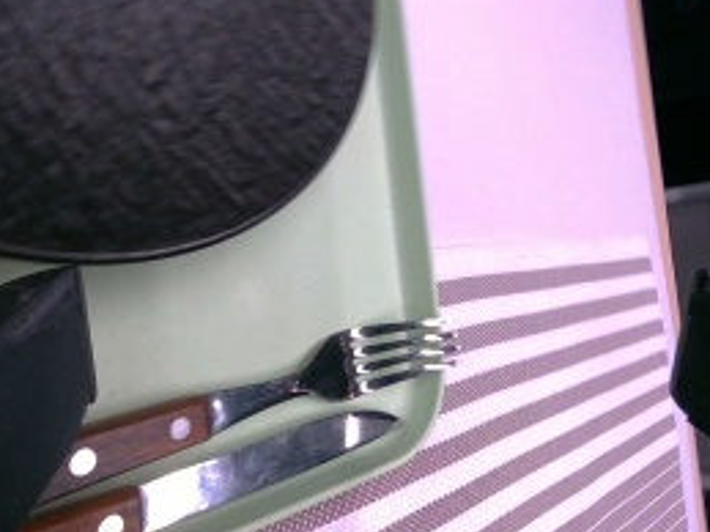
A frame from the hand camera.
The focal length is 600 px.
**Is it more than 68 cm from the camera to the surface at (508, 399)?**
No

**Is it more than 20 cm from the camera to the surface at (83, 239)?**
No

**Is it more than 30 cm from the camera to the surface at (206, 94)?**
No

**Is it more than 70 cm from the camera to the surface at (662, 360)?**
No

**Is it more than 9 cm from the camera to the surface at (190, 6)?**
Yes

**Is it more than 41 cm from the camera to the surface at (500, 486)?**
No

